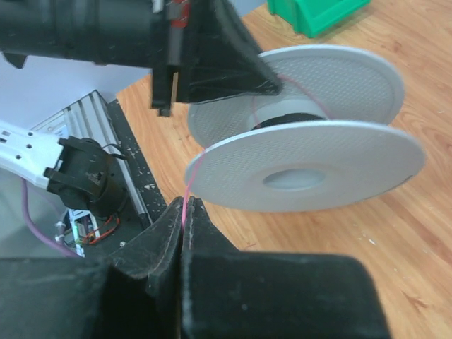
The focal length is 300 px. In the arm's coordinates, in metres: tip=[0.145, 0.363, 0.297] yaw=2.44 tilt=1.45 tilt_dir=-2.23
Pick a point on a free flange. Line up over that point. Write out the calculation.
Free flange: at (302, 166)
Where the gripper would land: (261, 297)
Gap right in the image ≈ 0.065 m
Gap up in the image ≈ 0.061 m
Image right, in the arm's axes = (cos(yaw), sin(yaw)) = (cos(2.44), sin(2.44)) = (-0.764, 0.645)
Image up, in the arm's axes = (-sin(yaw), cos(yaw)) = (-0.645, -0.764)
Move = gap right × image right + gap up × image up = 0.065 × (-0.764, 0.645) + 0.061 × (-0.645, -0.764) = (-0.089, -0.005) m
New position = tip + move = (0.145, 0.363) + (-0.089, -0.005) = (0.056, 0.358) m
Distance to move = √((-0.089)² + (-0.005)²) = 0.089 m
Lined up already (within 0.02 m)? 0.089 ≥ 0.02, so no
